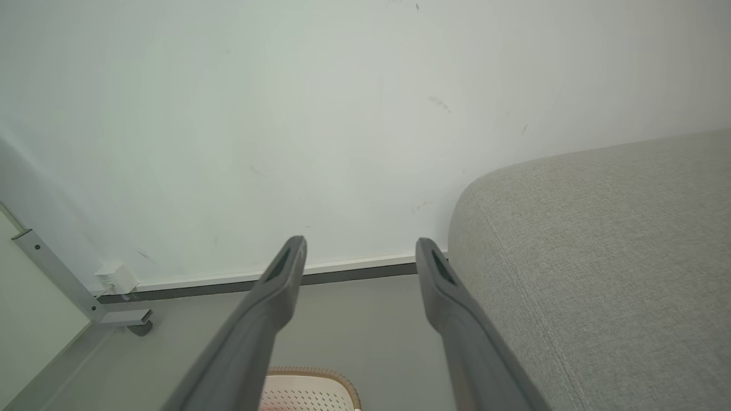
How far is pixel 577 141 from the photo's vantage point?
1.796ft

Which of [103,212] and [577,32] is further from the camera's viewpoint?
[103,212]

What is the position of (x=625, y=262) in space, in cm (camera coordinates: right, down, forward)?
(22.3, 3.0, 22.7)

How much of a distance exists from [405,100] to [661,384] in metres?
0.525

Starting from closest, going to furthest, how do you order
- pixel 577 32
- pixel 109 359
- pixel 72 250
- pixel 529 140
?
1. pixel 577 32
2. pixel 529 140
3. pixel 109 359
4. pixel 72 250

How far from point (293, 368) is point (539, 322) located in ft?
1.202

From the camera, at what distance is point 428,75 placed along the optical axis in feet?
1.674

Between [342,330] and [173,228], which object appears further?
[173,228]

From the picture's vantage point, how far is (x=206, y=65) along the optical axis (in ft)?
1.752

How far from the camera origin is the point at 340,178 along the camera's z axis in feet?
2.100

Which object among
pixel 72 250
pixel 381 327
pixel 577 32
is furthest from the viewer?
pixel 72 250

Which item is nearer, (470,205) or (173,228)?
(470,205)

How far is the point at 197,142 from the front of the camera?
0.623 m

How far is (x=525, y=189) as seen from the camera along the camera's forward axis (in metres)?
0.367

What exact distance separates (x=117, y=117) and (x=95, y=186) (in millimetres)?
240

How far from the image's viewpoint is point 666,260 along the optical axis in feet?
0.697

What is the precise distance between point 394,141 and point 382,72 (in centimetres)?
13.2

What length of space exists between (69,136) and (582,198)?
104.4cm

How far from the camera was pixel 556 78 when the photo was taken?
49.1 cm

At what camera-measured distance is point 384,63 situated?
50.6 cm

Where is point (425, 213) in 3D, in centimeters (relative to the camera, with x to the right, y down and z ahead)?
(14.6, -3.5, 67.0)

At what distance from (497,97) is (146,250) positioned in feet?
3.327

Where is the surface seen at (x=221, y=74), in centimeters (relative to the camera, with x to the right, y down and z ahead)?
(-28.6, -30.6, 54.0)
